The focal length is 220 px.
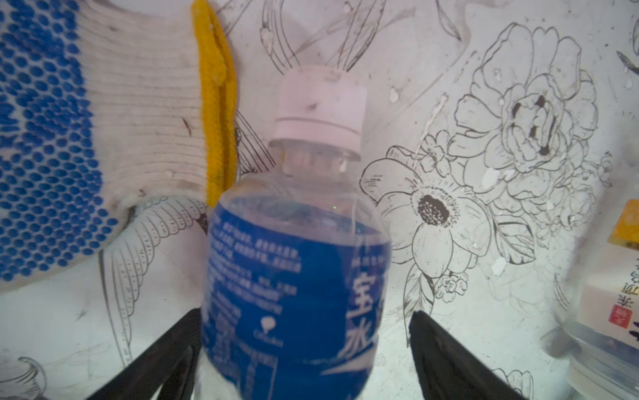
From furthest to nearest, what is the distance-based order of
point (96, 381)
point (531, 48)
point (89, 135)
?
point (531, 48) → point (96, 381) → point (89, 135)

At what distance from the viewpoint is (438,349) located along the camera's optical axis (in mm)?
78

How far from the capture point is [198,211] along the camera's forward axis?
10.6 centimetres

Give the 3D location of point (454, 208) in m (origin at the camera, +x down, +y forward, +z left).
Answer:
(0.007, 0.136, -0.089)

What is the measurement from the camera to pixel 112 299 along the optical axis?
10.3 cm

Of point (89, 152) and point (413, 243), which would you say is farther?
point (413, 243)

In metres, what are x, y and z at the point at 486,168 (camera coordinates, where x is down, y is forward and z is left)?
(-0.016, 0.137, -0.109)

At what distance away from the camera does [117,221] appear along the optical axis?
0.094 meters

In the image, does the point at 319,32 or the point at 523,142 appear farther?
the point at 523,142

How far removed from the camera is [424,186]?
12.9 centimetres

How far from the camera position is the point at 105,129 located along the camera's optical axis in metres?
0.087

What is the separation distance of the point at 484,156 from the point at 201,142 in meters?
0.156

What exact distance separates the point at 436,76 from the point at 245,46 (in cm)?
10.0

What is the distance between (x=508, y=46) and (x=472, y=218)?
9.4 cm

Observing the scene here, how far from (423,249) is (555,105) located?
0.121 meters

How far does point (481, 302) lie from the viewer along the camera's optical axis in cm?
15.1

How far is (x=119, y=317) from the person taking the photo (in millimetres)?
105

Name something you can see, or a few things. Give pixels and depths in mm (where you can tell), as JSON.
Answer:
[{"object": "yellow cuff", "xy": [217, 107], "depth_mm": 90}, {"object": "white cap", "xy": [320, 103]}]
